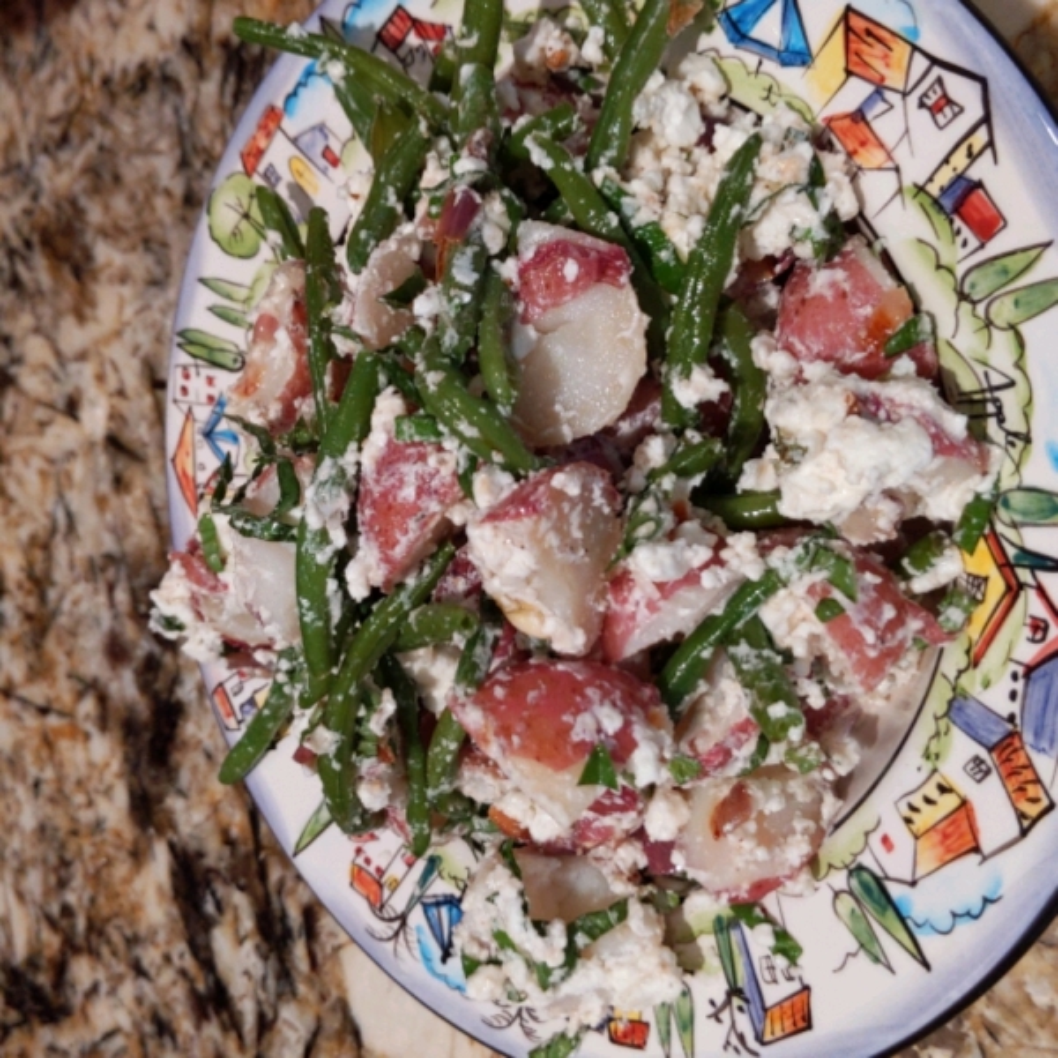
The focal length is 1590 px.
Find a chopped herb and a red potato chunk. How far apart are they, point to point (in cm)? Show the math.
Chopped herb: at (780, 933), depth ~ 36.7 cm
Red potato chunk: at (573, 335), depth ~ 34.3 cm
Gap in the image plane ~ 14.4 cm
Depth gap = 36.7 - 34.3 = 2.4 cm
Distance = sqrt(gap in the image plane**2 + depth gap**2) = sqrt(14.4**2 + 2.4**2) = 14.6 cm
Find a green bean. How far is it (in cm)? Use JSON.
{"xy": [320, 536], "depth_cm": 35.8}
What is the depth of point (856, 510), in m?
0.33
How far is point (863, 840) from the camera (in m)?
0.36
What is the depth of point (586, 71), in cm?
37.6
